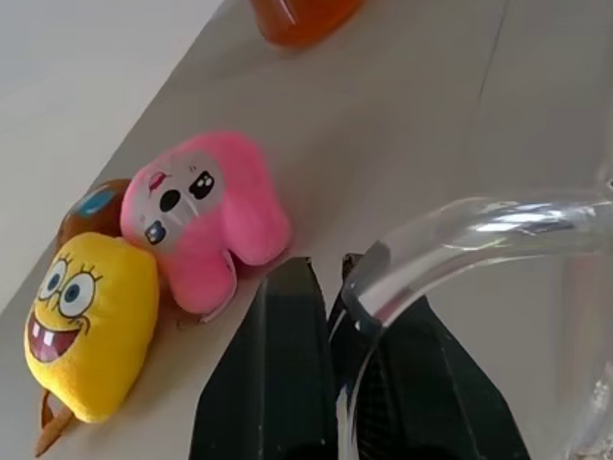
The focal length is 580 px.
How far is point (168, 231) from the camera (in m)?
0.296
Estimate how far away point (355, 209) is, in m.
0.283
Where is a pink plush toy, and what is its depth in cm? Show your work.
Position in the image: (200, 206)
Opposite edges: (157, 257), (266, 172)
Apparent size = √((266 − 157)² + (257 − 172)²) = 138 px
Physical size ≈ 7.1 cm
Distance from the camera = focal length × physical size ÷ apparent size = 580 × 7.1 ÷ 138 = 29.8 cm
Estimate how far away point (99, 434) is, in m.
0.291
